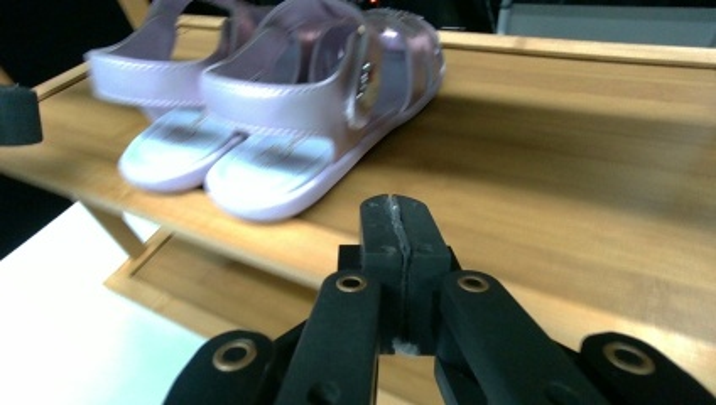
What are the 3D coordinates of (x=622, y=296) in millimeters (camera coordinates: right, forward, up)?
(87, 119, -31)

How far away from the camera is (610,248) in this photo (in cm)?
13.3

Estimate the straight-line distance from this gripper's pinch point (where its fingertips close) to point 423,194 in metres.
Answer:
0.056

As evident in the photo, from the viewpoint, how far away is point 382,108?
0.590ft

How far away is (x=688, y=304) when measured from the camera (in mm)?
115

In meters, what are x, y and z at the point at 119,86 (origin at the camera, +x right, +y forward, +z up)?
(-0.101, 0.155, 0.049)

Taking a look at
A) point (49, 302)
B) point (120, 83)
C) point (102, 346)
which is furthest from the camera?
point (49, 302)

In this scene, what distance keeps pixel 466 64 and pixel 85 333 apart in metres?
0.404

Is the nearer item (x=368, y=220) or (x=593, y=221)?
(x=368, y=220)

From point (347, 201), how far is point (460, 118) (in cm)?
8.5

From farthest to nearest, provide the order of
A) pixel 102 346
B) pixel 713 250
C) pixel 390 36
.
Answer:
1. pixel 102 346
2. pixel 390 36
3. pixel 713 250

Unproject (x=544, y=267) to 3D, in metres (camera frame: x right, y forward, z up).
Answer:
(0.066, 0.130, -0.023)

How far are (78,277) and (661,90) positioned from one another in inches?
20.57

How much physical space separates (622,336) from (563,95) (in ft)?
0.604

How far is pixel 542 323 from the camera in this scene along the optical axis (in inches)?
4.48

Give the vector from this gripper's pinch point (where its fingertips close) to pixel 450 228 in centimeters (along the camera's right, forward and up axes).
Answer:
(2.8, 3.5, -0.4)

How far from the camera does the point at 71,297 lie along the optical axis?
0.372 meters

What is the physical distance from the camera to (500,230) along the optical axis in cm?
14.4

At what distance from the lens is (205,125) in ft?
0.617

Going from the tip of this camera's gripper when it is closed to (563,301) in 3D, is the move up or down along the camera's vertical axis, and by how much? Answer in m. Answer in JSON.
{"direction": "down", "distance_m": 0.026}

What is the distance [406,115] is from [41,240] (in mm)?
479

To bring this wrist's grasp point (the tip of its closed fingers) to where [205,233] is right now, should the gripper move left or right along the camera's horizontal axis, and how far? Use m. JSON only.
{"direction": "left", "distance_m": 0.073}

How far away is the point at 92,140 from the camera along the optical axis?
224 millimetres

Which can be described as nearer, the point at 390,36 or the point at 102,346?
the point at 390,36

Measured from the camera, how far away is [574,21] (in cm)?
154.7

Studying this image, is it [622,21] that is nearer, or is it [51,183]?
[51,183]

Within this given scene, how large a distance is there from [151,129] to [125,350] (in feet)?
0.786
